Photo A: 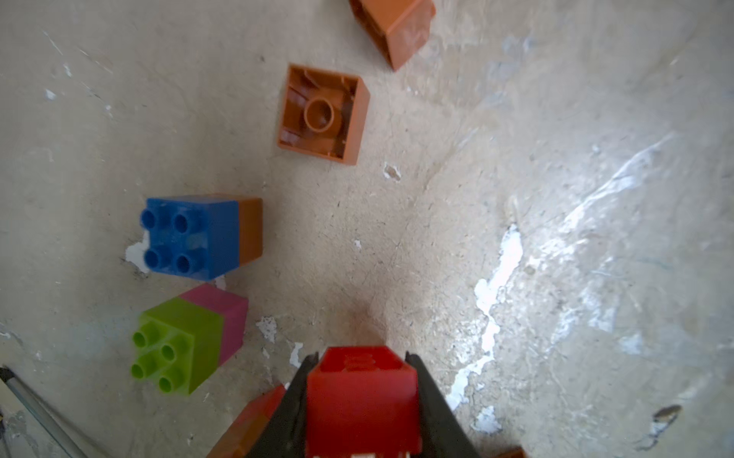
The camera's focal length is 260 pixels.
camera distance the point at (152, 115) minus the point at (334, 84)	4.3 cm
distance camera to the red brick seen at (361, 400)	7.2 cm
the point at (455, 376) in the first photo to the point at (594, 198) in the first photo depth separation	2.4 cm
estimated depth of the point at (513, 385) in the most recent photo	12.7 cm
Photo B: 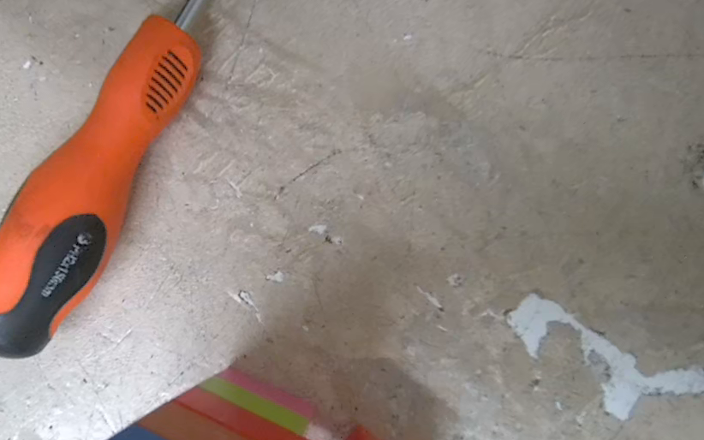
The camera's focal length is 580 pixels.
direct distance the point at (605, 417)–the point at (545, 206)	6.4 cm
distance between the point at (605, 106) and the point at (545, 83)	1.9 cm
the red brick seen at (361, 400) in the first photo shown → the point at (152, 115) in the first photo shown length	18.0 cm
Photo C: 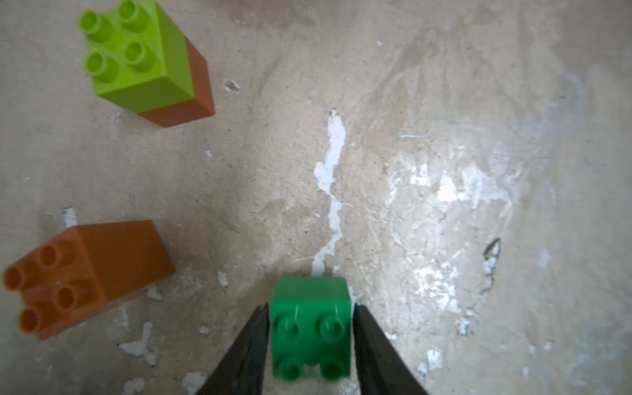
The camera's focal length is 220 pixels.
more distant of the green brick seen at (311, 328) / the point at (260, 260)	the point at (260, 260)
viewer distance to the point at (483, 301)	10.9 cm
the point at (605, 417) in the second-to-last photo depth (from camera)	19.4 cm
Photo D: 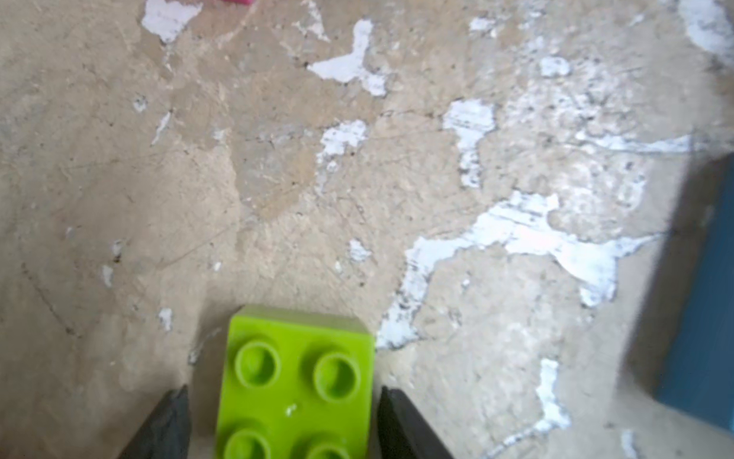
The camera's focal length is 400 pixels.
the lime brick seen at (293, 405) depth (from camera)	8.4 cm
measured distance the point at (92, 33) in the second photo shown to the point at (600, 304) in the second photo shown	18.5 cm
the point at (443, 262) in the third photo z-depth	11.2 cm
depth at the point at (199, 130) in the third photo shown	12.5 cm
